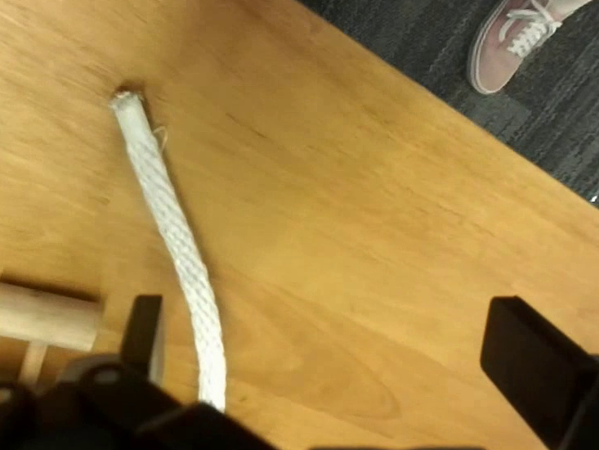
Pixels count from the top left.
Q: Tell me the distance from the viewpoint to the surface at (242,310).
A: ~389mm
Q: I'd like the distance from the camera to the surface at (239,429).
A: ~91mm
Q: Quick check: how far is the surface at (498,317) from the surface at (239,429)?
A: ~94mm
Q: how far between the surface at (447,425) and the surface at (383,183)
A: ~224mm
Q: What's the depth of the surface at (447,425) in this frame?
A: ~487mm
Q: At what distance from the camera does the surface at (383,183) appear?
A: ~375mm
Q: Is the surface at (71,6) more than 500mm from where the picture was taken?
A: no
